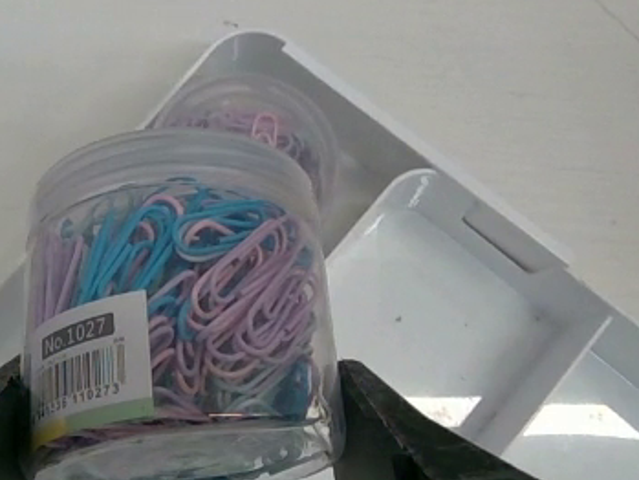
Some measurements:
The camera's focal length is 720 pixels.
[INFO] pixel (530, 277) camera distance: 25.6 centimeters.
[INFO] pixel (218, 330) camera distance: 11.0 centimeters.
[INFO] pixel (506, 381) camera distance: 26.0 centimeters.
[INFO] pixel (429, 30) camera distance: 29.9 centimeters.
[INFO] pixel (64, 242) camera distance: 12.0 centimeters.
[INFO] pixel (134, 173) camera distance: 12.2 centimeters.
